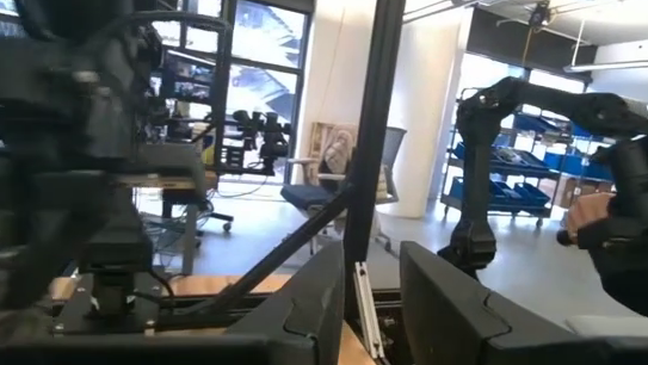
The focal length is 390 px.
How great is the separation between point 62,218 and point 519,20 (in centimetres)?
582.0

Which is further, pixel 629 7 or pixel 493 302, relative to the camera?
pixel 629 7

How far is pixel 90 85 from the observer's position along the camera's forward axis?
22.9 cm

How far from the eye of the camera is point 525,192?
4983 millimetres

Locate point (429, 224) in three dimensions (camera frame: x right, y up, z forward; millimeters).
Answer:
(1264, -508, 4580)

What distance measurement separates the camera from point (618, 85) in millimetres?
4976

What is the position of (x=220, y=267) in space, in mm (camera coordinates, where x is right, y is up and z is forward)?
(-709, -585, 2669)

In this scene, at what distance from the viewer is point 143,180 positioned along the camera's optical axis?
246 millimetres

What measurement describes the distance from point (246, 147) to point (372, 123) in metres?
1.59

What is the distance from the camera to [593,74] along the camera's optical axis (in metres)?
5.19

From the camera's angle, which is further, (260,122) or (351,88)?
(351,88)

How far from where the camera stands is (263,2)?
438.6 centimetres

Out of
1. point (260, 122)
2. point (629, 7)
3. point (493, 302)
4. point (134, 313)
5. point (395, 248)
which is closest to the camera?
point (493, 302)

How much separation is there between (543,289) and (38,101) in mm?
3616

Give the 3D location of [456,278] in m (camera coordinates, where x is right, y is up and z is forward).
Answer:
(0.028, -0.020, 0.079)

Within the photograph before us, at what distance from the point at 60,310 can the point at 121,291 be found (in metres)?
0.11

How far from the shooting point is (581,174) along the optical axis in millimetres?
5075

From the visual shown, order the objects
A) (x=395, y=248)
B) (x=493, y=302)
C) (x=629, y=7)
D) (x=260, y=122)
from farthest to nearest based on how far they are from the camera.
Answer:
1. (x=629, y=7)
2. (x=395, y=248)
3. (x=260, y=122)
4. (x=493, y=302)

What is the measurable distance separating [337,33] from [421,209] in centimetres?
234.3

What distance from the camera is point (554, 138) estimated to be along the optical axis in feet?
16.61

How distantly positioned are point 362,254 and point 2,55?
1.745ft

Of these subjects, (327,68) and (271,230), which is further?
(327,68)

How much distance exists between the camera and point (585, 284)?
330.2cm
